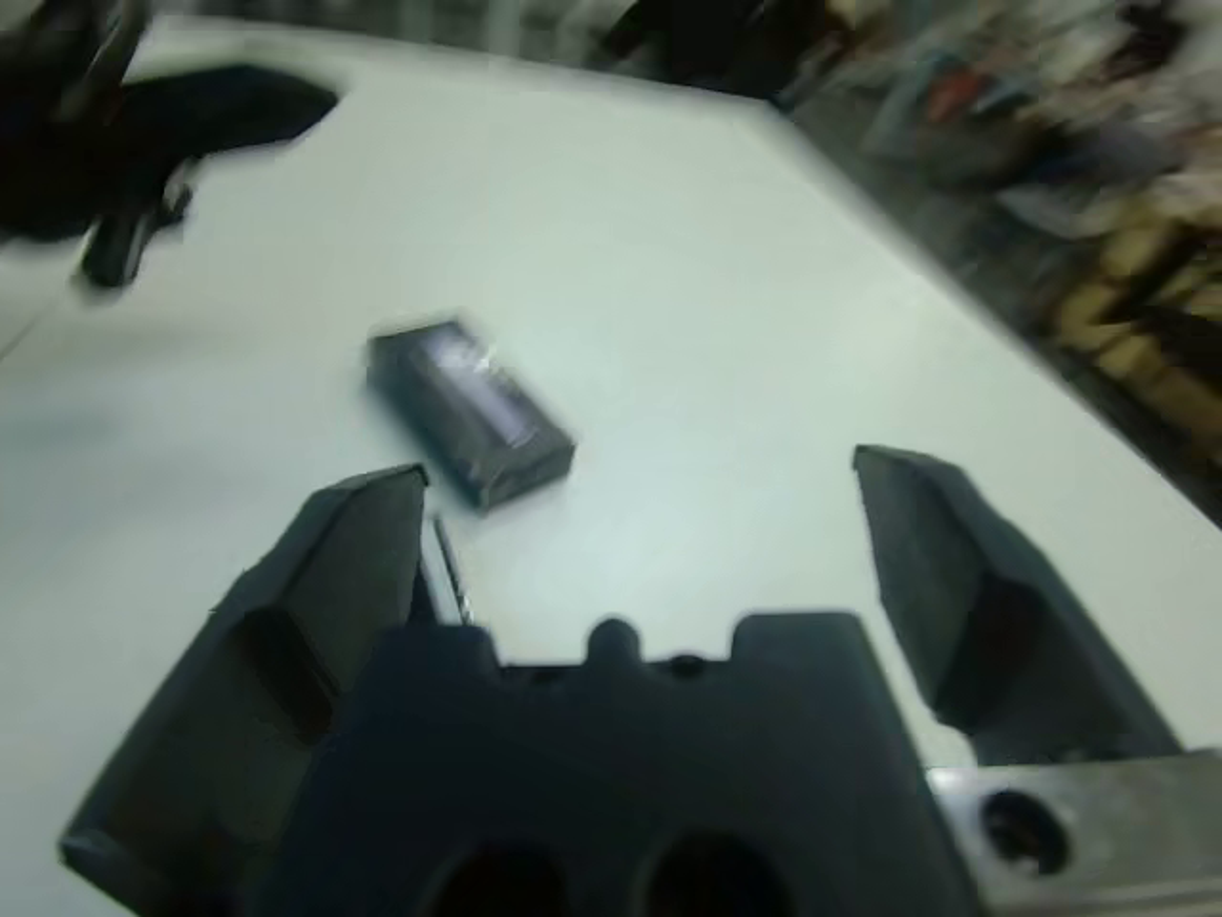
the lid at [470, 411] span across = 5.9cm
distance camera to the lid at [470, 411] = 28.1cm
